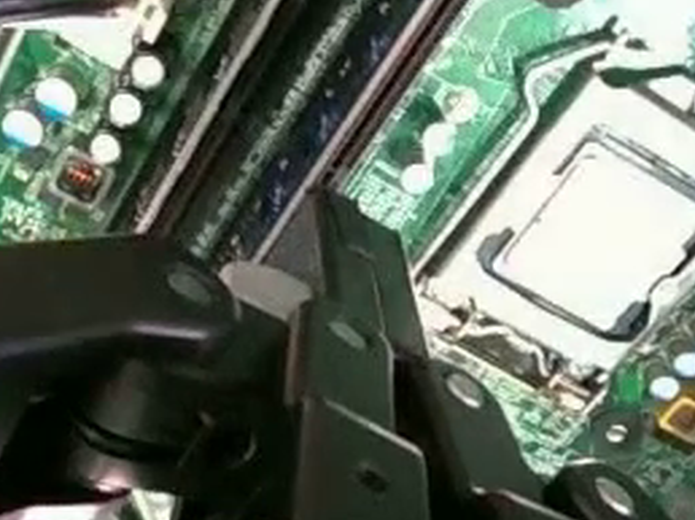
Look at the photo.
Because of the silver square processor, which side of the frame is the risky lane, right or left? Return JSON.
=> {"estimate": "right"}
To set a cup down as far from the silver square processor as possible, which side of the image should it go on, left or right? Return JSON.
=> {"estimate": "left"}
